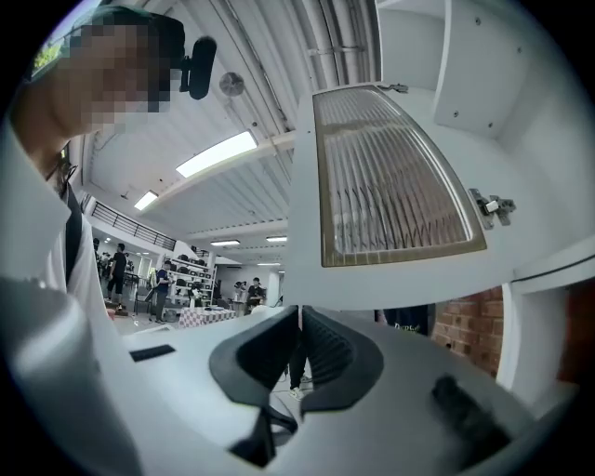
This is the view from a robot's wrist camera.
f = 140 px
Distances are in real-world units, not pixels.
distance from pixel [380, 210] to pixel [273, 164] - 2.07 m
pixel [380, 210] or pixel [192, 144] in front - Pixel [380, 210]
closer: pixel [264, 178] or pixel [426, 269] - Pixel [426, 269]
depth reading for pixel [273, 164] - 1.89 m
front-most of pixel [339, 144], pixel [184, 152] - Pixel [339, 144]
spatial distance pixel [426, 269] to pixel [264, 178] - 2.39 m
direct distance pixel [192, 144]–pixel [184, 152] - 0.25 m
